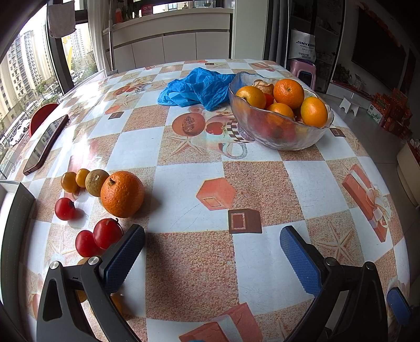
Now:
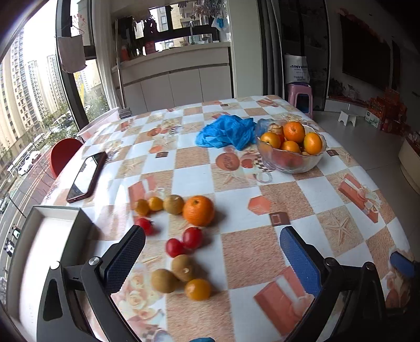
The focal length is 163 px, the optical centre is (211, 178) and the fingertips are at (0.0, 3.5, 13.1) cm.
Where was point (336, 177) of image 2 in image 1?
[340, 166]
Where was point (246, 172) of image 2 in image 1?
[209, 139]
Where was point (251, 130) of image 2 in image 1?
[229, 86]
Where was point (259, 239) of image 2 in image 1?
[203, 251]
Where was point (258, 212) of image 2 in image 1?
[211, 205]
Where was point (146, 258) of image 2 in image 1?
[66, 249]
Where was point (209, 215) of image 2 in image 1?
[130, 202]
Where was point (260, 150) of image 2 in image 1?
[233, 109]
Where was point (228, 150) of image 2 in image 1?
[194, 110]
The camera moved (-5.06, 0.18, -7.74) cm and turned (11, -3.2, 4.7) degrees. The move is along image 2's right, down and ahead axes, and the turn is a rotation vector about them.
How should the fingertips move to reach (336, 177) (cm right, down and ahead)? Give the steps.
Same point in image 1: (340, 166)
Lens distortion: too large to triangulate
Depth by eye ~ 22.8 cm
Right of the camera ~ 22.4 cm
Down from the camera ~ -0.1 cm
Offset = (right, down, depth) - fingertips = (22.4, -0.1, 22.8) - (0.0, 3.5, 13.1) = (22.4, -3.6, 9.7) cm
Would closing now pinch that exact spot? no
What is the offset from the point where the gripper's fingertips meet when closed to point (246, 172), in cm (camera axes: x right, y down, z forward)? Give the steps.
Same point in image 1: (209, 139)
Lens distortion: small
With the camera's turn undone = (209, 139) rotated by (-11, 3.2, -4.7) degrees = (216, 171)
Parallax in x = 216 - 246 = -30 px
Pixels from centre = 216 - 211 = 5 px
Depth = (focal length * move right - pixels from centre * move ahead) / parallax = (163 * (-5.06) - 5 * (-7.74)) / (-30) = (-824.78 - (-38.7)) / (-30) = -786.08 / (-30) = 26.2 cm
Right of the camera = (x - centre x) * depth / focal length = (246 - 211) * 26.2 / 163 = 5.6 cm
Down from the camera = (y - centre y) * depth / focal length = (172 - 178) * 26.2 / 163 = -1.0 cm
Offset = (right, down, depth) - fingertips = (5.6, -1.0, 26.2) - (0.0, 3.5, 13.1) = (5.6, -4.5, 13.1) cm
Would closing now pinch that exact spot? no
